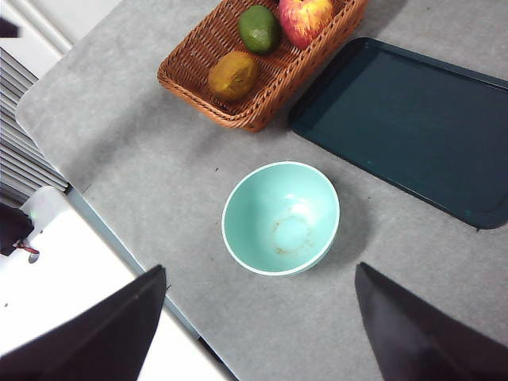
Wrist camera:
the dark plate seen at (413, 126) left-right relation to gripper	Right.
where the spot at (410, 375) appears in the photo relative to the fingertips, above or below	Below.
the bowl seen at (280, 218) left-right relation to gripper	Right.
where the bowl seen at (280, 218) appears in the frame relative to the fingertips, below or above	Above.
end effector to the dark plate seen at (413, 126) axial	11.6 inches.
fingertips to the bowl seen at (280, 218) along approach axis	10.4 inches.
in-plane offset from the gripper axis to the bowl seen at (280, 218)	Right by 0.9 inches / down by 4.2 inches.
